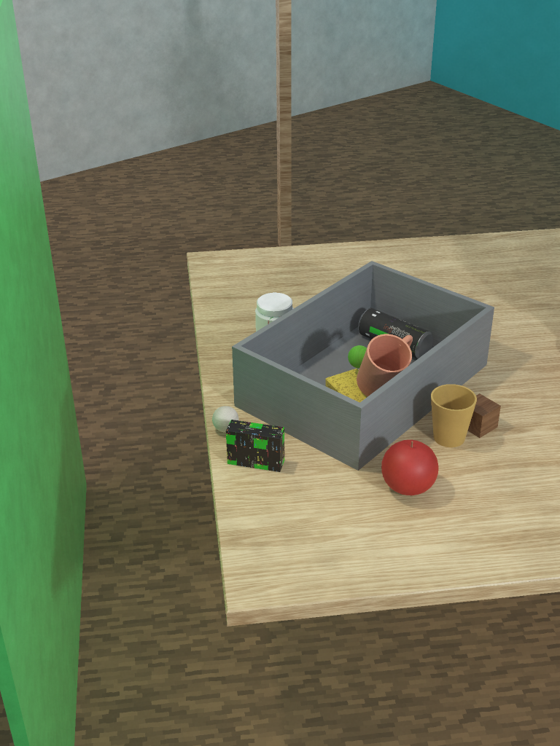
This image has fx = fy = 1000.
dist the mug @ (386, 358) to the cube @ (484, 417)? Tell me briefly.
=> Roughly 0.6 ft in a straight line.
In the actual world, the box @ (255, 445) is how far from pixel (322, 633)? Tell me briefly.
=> About 2.4 ft.
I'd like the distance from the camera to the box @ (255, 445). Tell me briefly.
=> Close to 5.0 ft.
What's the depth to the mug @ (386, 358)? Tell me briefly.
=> Somewhere near 5.4 ft.
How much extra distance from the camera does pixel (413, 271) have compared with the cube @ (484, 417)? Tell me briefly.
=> Roughly 1.6 ft farther from the camera.
